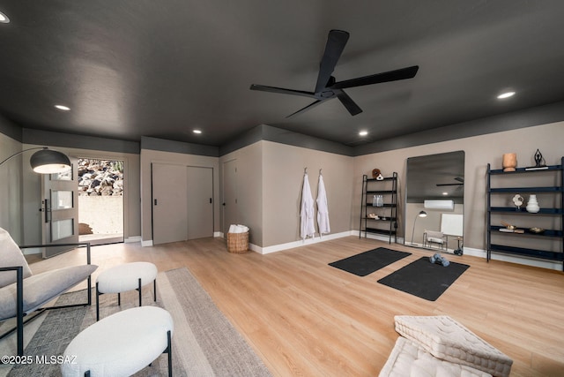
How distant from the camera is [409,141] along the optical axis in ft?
15.4

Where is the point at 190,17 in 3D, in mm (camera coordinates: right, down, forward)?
(-685, -1283, 1530)

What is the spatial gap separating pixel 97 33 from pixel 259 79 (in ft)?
4.73

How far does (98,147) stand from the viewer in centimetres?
472

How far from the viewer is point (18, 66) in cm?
207

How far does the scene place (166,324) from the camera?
122cm

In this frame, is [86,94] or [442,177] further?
[442,177]

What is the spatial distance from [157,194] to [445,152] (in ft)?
20.9

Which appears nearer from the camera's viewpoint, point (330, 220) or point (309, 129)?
point (309, 129)

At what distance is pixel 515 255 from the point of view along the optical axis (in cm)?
340

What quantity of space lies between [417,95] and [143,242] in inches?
232

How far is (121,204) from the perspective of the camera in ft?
23.2

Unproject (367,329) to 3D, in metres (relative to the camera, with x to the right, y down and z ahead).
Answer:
(0.76, 1.24, 1.80)

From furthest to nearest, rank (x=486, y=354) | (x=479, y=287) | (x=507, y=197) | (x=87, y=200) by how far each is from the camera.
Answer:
(x=87, y=200), (x=507, y=197), (x=479, y=287), (x=486, y=354)

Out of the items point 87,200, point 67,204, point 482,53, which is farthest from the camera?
point 87,200

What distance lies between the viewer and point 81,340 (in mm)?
1051

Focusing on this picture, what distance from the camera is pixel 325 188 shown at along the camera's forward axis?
5.07 meters

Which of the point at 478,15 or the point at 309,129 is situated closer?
the point at 478,15

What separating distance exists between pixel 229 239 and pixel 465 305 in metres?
3.55

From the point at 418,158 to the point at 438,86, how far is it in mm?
2270

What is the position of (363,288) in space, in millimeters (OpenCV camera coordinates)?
(1023, 1250, 2559)

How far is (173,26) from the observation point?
1.61m

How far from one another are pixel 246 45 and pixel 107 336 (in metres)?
2.29
